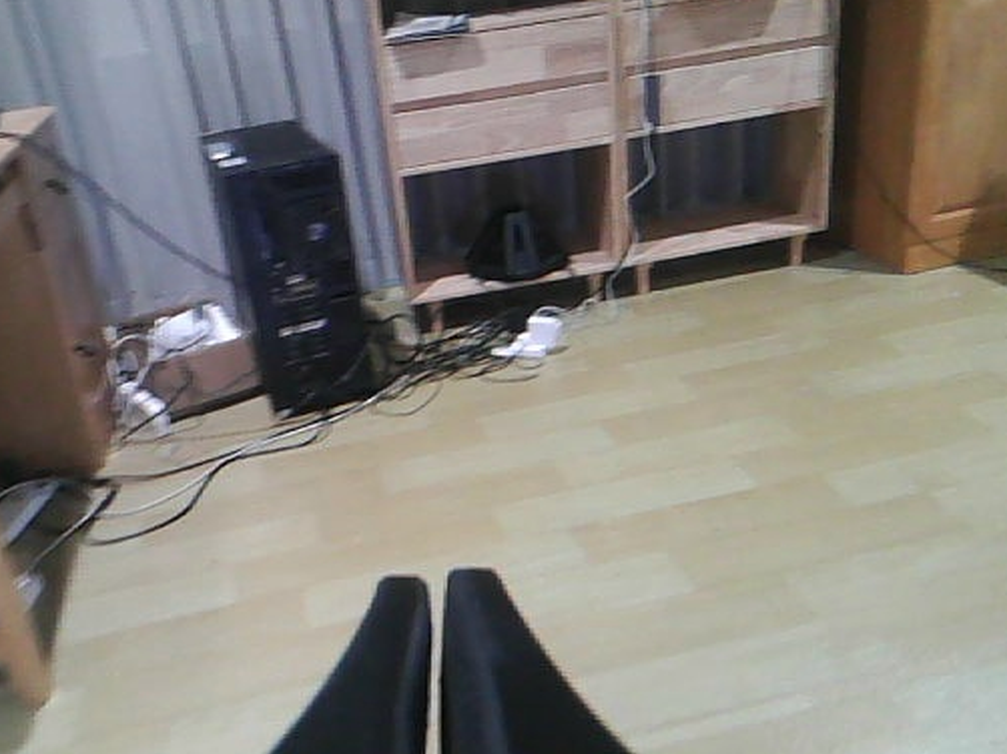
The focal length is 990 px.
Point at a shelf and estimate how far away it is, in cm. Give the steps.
Position in the image: (510, 123)
Endpoints: (388, 136), (829, 136)
Size in pixels = 829 - 388 = 441 px
True size ~ 119.1 cm
Depth = focal length * true size / size in pixels = 990 * 119.1 / 441 = 267.4 cm
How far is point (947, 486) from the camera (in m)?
1.764
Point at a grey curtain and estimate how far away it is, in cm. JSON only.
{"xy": [121, 75], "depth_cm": 262.2}
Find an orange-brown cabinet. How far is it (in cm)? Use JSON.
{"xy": [961, 117], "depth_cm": 250.4}
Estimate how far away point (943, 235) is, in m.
2.637
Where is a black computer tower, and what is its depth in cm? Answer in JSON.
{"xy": [289, 255], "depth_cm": 217.1}
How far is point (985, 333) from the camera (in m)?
2.285
